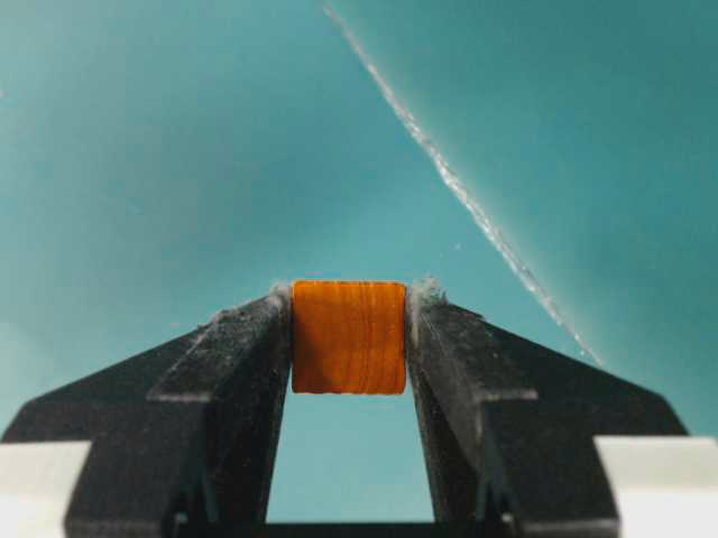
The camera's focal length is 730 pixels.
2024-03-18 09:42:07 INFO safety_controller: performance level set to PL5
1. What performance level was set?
The performance level was set to PL5.
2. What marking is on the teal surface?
A thin, pale line runs diagonally across it.
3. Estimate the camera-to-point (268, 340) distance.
Approximately 0.120m.
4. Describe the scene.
A gripper with two dark fingers holds an orange block between its tips. Behind it is a plain teal surface crossed by a pale diagonal line. White parts show at the lower left and right edges.
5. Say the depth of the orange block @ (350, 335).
Approximately 0.140m.
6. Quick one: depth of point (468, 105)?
Approximately 0.309m.
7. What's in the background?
The background is a smooth, blue-green surface.
